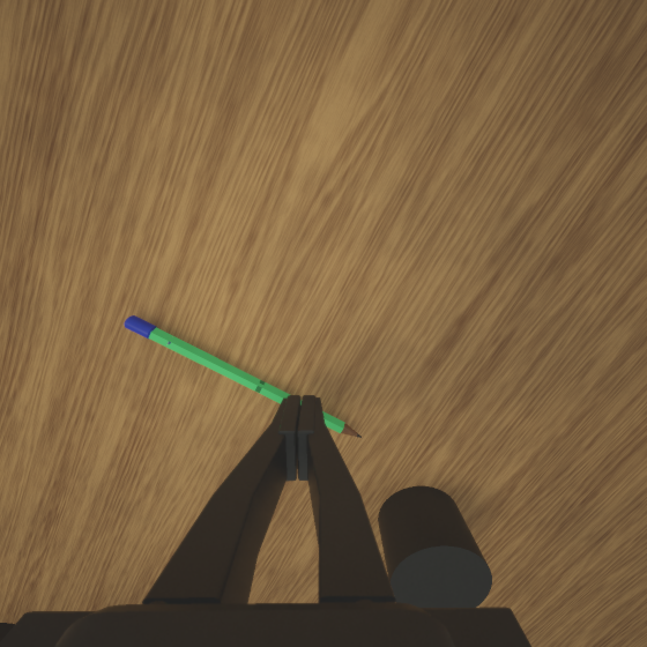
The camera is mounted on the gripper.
the pencil at (222,367) distance from viewpoint - 13.7 cm.
the cylinder at (431,551) depth estimate - 12.8 cm.
estimated depth of point (339,394) - 14.7 cm.
point (288,225) depth from viewpoint - 12.6 cm.
